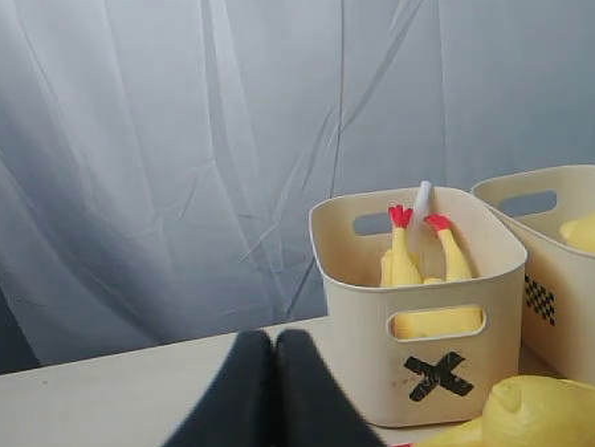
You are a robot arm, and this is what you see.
- Is point [223, 234] out past 200 cm from the camera?
= no
- Quick one: depth of point [563, 133] (cm)? Number only.
= 92.1
- how far away is point [224, 240] from point [481, 328]
[cm] Number only.
= 44.8
